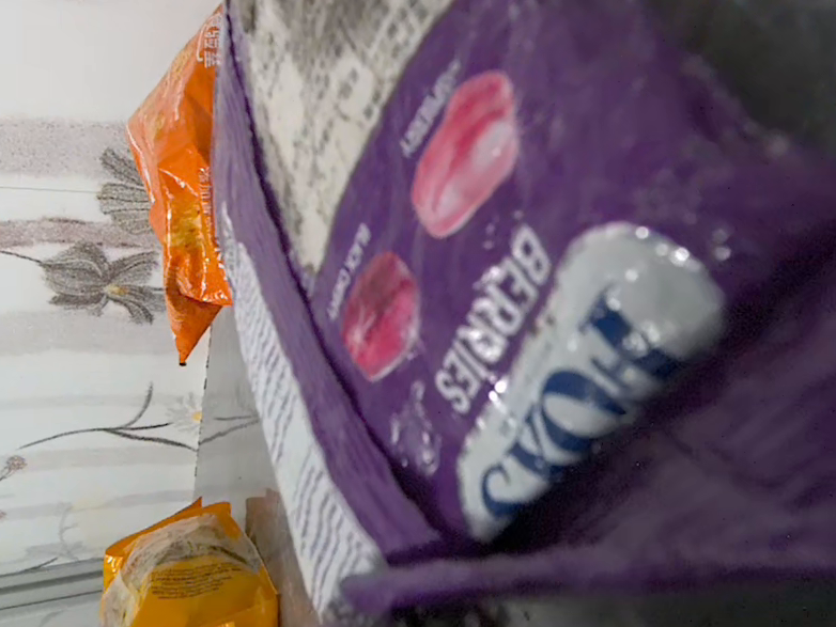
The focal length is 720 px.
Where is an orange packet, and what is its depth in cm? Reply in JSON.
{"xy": [174, 115], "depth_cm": 31.9}
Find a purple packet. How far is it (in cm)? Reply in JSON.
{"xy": [538, 253], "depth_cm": 6.3}
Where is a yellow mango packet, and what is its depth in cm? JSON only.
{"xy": [189, 605], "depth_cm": 29.1}
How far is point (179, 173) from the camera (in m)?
0.319
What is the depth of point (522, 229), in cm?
6.5
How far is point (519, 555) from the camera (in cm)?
7.5
